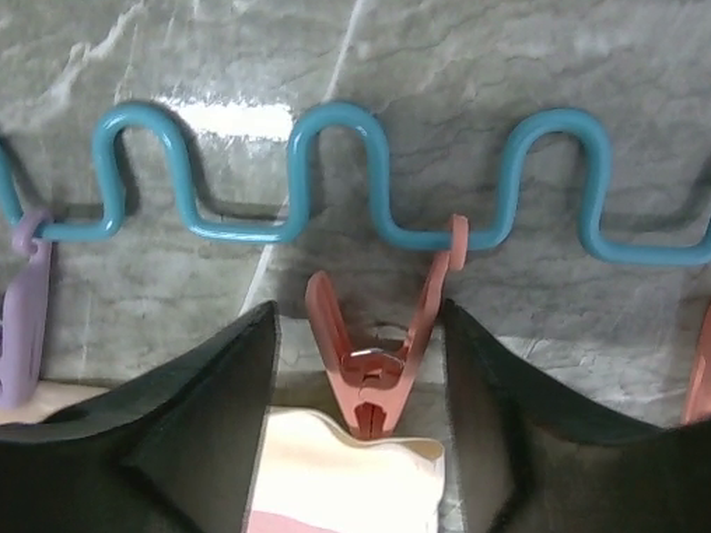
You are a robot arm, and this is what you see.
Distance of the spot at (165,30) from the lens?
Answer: around 11.8 cm
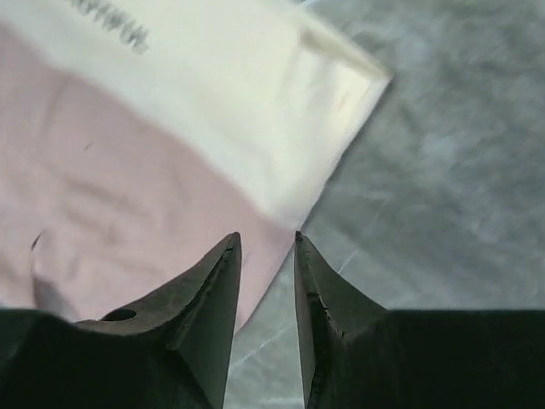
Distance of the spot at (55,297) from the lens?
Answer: around 29.1 cm
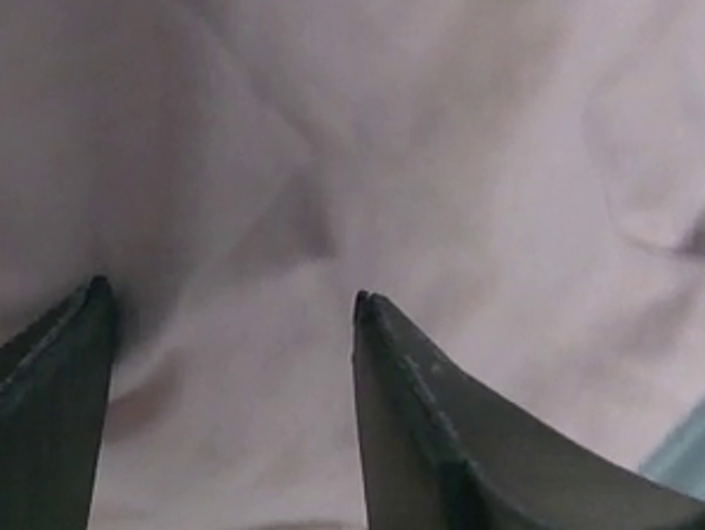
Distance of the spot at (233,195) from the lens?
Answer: around 14.9 cm
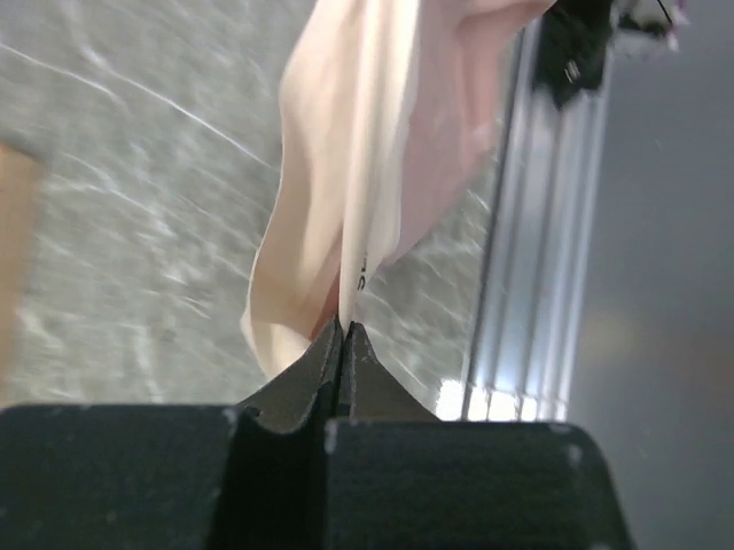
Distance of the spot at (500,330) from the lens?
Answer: around 42.3 cm
